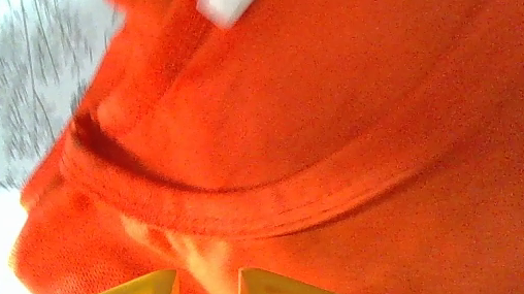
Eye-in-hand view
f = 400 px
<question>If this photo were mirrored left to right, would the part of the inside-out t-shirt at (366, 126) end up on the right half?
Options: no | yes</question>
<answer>no</answer>
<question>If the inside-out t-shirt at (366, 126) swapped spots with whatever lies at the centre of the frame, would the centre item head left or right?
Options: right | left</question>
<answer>right</answer>
